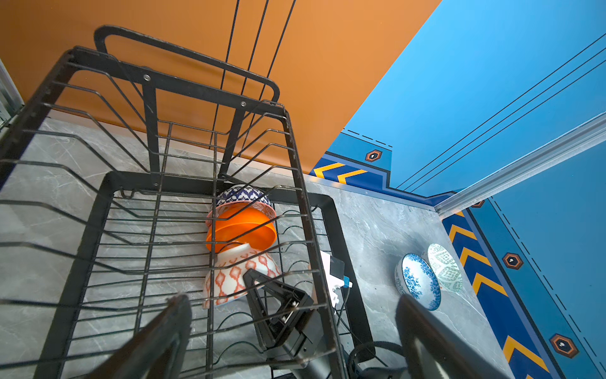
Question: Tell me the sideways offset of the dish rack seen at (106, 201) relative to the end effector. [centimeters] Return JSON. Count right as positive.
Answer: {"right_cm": -27.8}

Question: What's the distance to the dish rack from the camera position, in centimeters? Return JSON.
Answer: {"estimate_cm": 31.5}

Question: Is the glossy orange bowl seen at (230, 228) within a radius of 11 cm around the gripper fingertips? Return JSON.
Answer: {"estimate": false}

